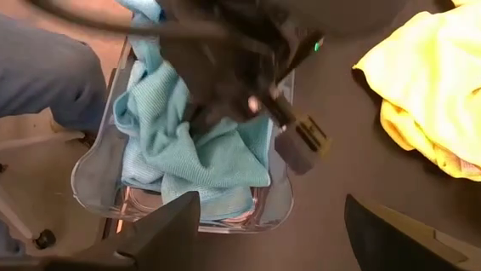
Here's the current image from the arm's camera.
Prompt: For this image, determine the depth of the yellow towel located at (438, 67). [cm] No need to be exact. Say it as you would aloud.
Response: Thirty-six centimetres

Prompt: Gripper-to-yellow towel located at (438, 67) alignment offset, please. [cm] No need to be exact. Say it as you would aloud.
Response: Twenty-four centimetres right and four centimetres up

